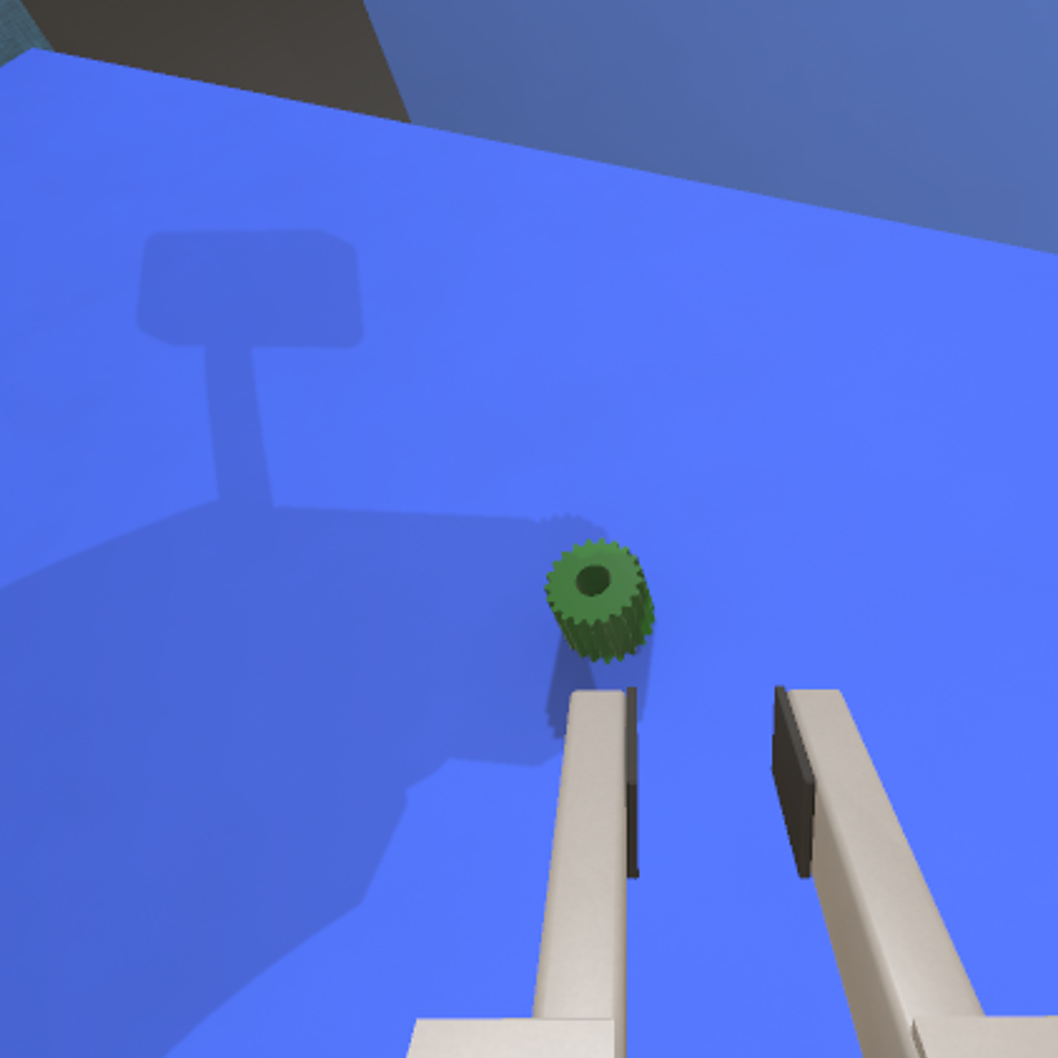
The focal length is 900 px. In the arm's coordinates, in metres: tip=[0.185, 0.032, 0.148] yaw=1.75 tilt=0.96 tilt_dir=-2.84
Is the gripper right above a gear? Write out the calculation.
Gear: pixel (605, 615)
Spot straight below the gripper: (741, 856)
Offset right in the image ≈ -0.030 m
Offset up in the image ≈ 0.057 m
Image right, in the arm's axes = (cos(yaw), sin(yaw)) = (cos(1.75), sin(1.75)) = (-0.178, 0.984)
Image up, in the arm's axes = (-sin(yaw), cos(yaw)) = (-0.984, -0.178)
Move = offset right × image right + offset up × image up = -0.030 × (-0.178, 0.984) + 0.057 × (-0.984, -0.178) = (-0.051, -0.040) m
Target = tip + move = (0.185, 0.032) + (-0.051, -0.040) = (0.134, -0.008) m
Length of the move = √((-0.051)² + (-0.040)²) = 0.065 m
Lined up (within 0.02 m)? 0.065 ≥ 0.02, so no
